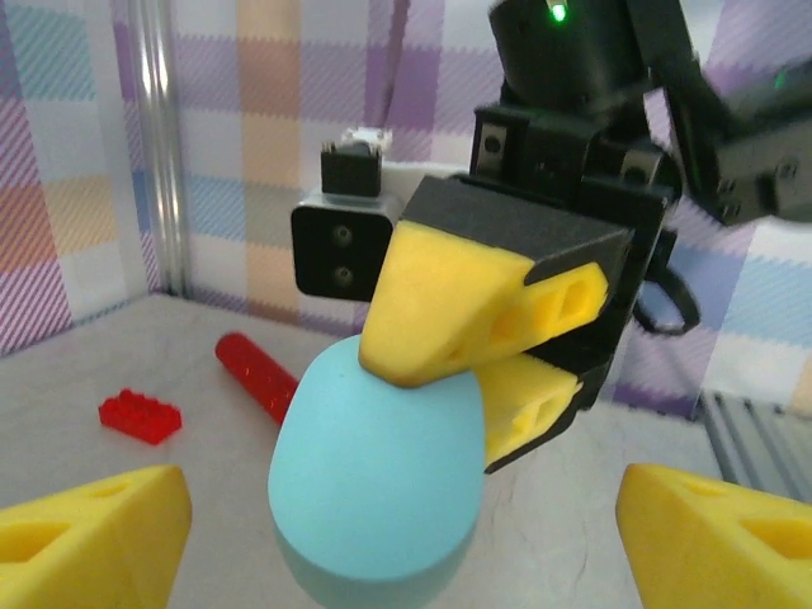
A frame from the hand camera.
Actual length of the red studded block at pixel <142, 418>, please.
Around 6.6 cm long.
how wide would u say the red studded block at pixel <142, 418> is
Close to 3.6 cm.
